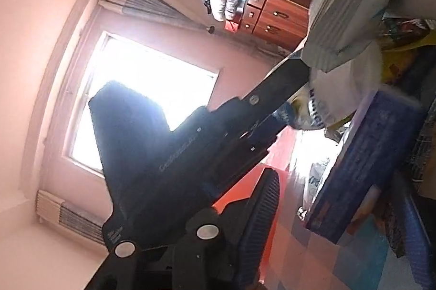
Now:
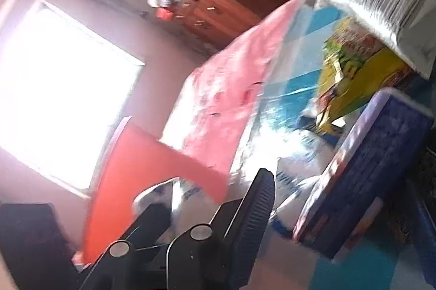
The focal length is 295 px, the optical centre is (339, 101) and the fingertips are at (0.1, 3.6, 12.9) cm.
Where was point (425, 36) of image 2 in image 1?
[335, 39]
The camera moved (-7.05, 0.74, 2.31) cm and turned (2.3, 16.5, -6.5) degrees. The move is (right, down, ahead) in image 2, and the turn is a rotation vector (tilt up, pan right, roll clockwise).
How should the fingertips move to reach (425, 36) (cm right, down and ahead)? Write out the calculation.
In image 1: (335, 39)
Lens distortion: small
Corrected for the turn = (335, 39) rotated by (-2.3, -16.5, 6.5) degrees = (255, 44)
Shift in x = 255 - 425 = -170 px
Pixels from centre = 255 - 339 = -84 px
Depth = (focal length · move right - pixels from centre · move ahead) / shift = (295 · (-7.05) - (-84) · 2.31) / (-170) = (-2079.75 - (-194.04)) / (-170) = -1885.71 / (-170) = 11.1 cm
Right of the camera ≈ 3.4 cm
Down from the camera ≈ -2.6 cm
Offset = (right, down, depth) - fingertips = (3.4, -2.6, 11.1) - (0.1, 3.6, 12.9) = (3.3, -6.2, -1.8) cm
Between the fingers? no
